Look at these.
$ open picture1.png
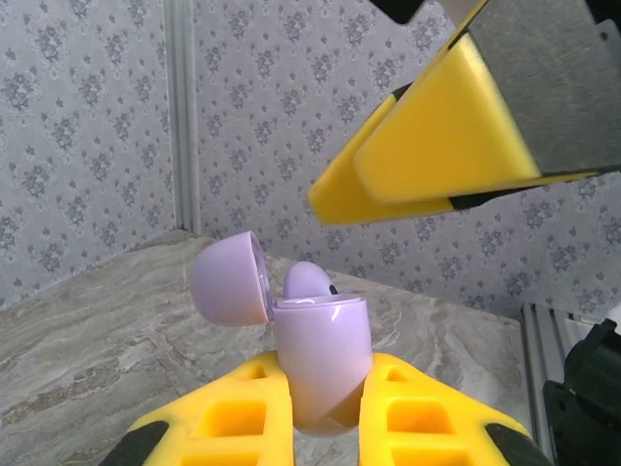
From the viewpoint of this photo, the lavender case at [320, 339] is 7.4 centimeters away.
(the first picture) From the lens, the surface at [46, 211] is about 62.9 centimeters away.
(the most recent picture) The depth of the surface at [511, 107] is 7.0 centimeters.
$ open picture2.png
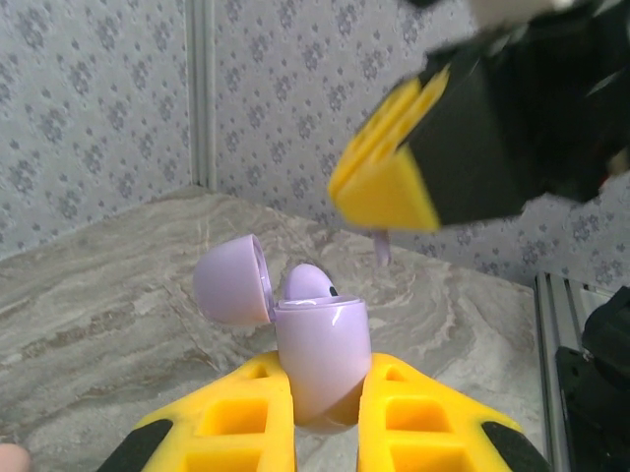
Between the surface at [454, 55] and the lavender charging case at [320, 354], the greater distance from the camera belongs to the surface at [454, 55].
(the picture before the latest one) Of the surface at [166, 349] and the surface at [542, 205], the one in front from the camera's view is the surface at [166, 349].
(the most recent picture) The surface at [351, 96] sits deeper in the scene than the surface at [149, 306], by 23.8 centimeters.
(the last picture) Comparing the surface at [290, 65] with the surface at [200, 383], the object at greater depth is the surface at [290, 65].
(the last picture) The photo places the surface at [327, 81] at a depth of 73.8 centimeters.
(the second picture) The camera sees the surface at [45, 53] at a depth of 54.2 centimeters.
